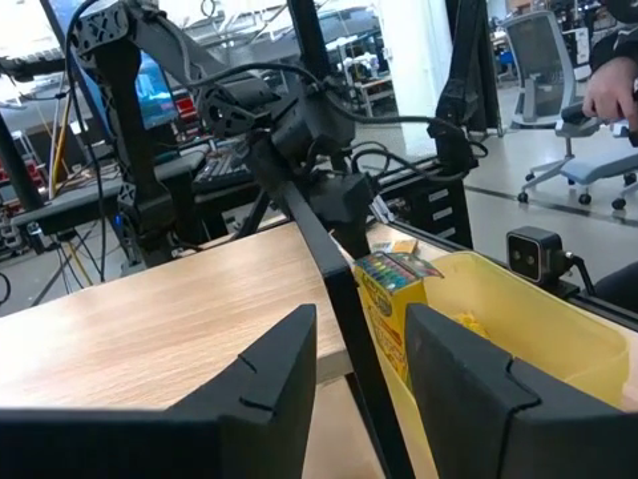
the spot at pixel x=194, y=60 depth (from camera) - 49 cm
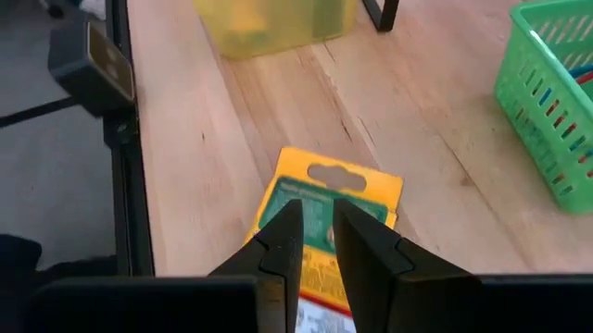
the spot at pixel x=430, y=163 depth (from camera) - 18 cm
